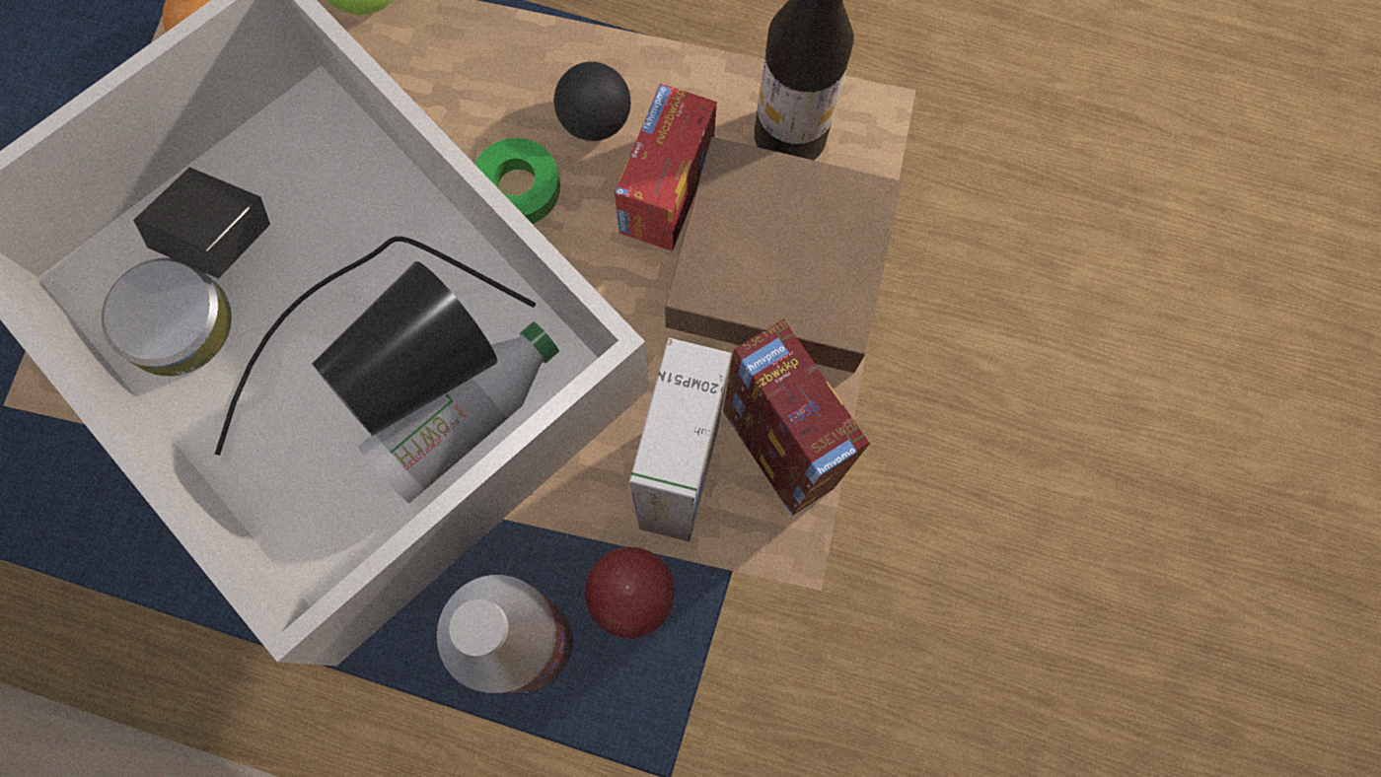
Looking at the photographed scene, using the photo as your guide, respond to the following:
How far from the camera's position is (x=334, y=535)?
2.603 feet

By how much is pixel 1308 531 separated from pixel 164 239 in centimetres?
151.9

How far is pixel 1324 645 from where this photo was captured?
1.519m

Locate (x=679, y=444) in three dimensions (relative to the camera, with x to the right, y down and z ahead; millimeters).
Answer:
(-7, 32, 623)

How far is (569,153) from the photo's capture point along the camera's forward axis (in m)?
0.881

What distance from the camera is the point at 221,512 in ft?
2.521

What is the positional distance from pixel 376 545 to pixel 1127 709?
113.4 cm

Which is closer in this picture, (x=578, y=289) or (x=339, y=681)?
(x=578, y=289)

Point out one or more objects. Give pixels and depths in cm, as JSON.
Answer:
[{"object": "block", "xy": [202, 222], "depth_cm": 79.7}]

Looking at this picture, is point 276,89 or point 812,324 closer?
point 812,324

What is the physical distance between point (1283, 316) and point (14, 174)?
163.7cm

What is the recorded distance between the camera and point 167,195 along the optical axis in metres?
0.808

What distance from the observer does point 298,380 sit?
2.704 feet

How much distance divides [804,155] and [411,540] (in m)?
0.428

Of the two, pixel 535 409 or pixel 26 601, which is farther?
pixel 26 601

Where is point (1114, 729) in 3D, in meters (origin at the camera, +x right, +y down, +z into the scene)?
(0.579, 0.466, 1.485)

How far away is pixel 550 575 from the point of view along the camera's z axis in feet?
2.596

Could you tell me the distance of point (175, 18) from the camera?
0.847 meters
